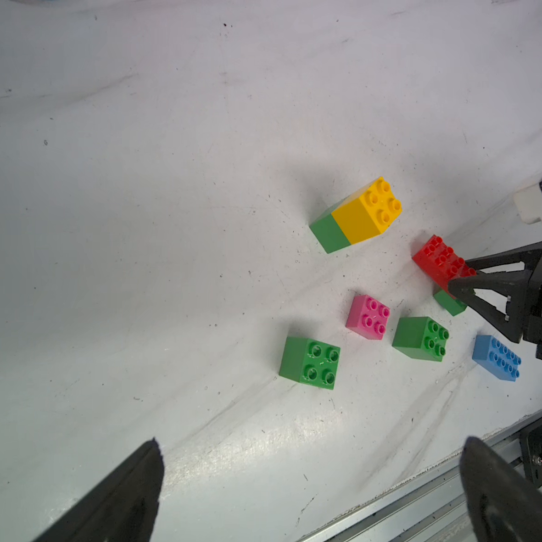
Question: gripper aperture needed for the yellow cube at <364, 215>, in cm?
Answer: 4.7 cm

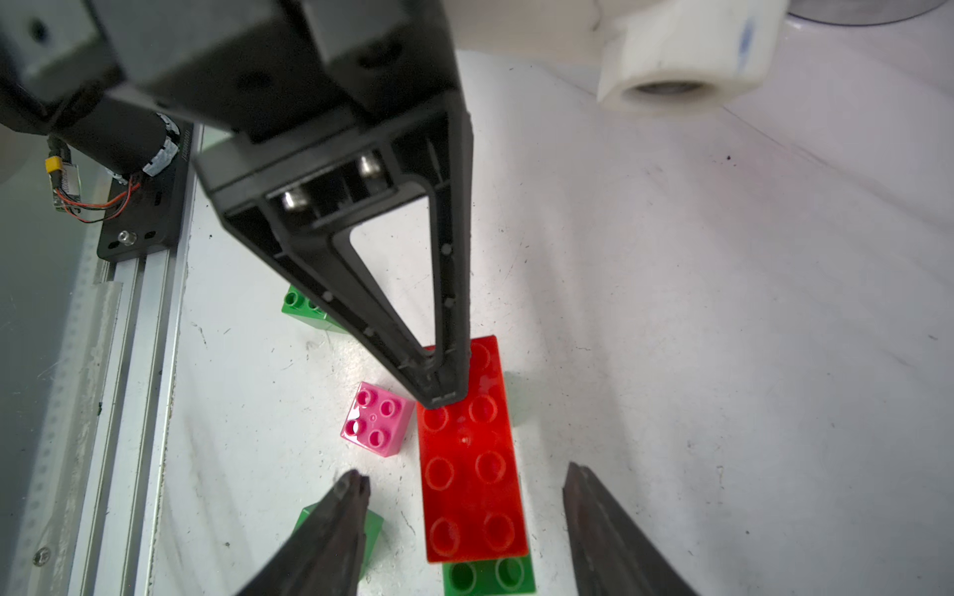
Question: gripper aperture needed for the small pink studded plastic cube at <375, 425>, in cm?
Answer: 3.5 cm

